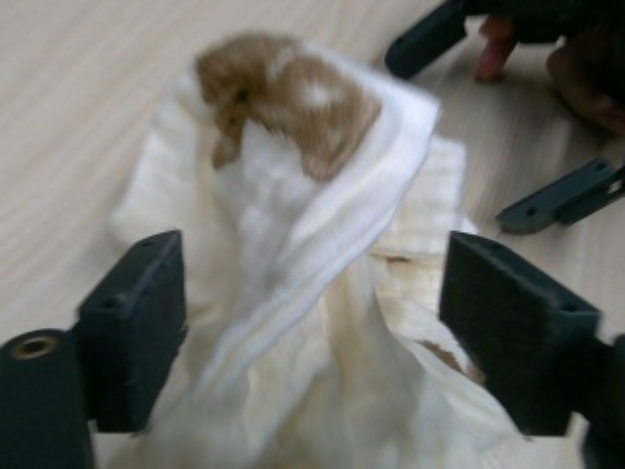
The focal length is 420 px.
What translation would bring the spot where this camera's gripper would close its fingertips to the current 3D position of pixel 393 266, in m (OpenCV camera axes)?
(0.023, 0.003, 0.014)

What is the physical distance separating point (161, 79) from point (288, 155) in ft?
0.387

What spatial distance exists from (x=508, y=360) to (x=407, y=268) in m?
0.049

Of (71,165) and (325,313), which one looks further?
(71,165)

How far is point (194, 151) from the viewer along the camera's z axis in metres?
0.128

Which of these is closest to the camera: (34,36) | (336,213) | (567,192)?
(336,213)

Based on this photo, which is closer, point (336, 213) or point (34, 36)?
point (336, 213)

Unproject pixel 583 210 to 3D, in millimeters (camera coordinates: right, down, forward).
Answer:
(96, -9, 159)

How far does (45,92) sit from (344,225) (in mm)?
161

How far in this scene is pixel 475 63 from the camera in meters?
0.252

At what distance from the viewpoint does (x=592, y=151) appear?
0.232m

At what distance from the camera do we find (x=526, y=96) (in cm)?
24.6

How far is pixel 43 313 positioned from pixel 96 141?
0.242 feet

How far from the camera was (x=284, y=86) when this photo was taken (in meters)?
0.105

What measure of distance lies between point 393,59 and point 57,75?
15.7 centimetres

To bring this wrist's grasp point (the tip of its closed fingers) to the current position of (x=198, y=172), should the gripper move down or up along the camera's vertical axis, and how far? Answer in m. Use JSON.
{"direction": "up", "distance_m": 0.025}

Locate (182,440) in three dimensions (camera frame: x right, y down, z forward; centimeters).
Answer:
(-2.9, 4.6, 9.2)

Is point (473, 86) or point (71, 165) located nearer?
point (71, 165)

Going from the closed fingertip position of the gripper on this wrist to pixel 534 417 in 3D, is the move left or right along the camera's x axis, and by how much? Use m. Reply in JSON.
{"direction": "right", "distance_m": 0.036}

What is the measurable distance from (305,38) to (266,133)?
0.147 meters

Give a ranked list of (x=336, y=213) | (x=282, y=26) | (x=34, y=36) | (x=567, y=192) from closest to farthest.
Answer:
(x=336, y=213) → (x=567, y=192) → (x=34, y=36) → (x=282, y=26)

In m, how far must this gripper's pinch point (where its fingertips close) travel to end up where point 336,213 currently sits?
0.030

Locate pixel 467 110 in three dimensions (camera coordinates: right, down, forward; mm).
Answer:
(80, -65, 227)

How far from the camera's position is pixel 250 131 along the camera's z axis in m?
0.113

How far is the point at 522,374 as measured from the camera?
75 mm

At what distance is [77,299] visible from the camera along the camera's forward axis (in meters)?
0.130

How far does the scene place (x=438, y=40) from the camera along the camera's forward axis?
21.1 cm
